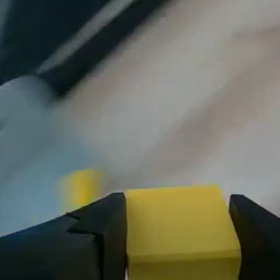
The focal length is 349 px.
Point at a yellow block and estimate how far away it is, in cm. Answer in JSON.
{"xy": [179, 246], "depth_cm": 8.9}
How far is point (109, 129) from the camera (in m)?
0.297
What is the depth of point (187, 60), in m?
0.299
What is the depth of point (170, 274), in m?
0.090
